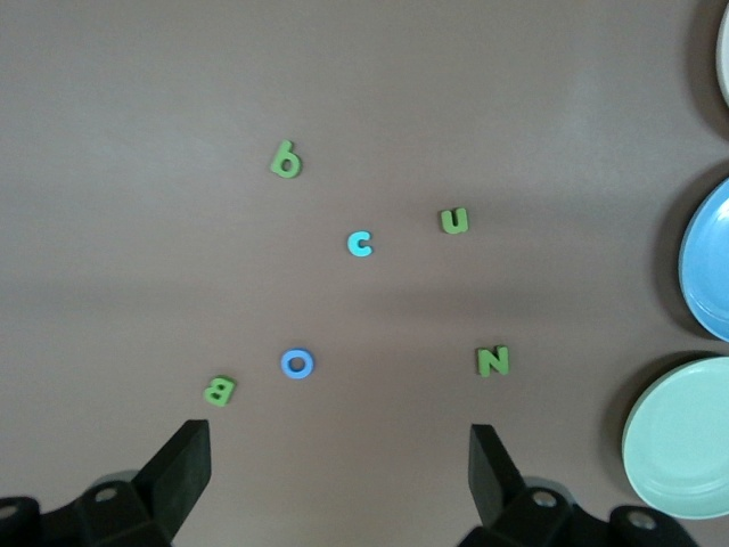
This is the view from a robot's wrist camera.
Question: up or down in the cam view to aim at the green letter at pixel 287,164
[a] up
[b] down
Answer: [a] up

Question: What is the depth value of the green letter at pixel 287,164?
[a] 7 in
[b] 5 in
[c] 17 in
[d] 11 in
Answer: [c] 17 in

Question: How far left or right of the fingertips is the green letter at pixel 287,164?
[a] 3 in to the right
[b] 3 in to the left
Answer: [b] 3 in to the left

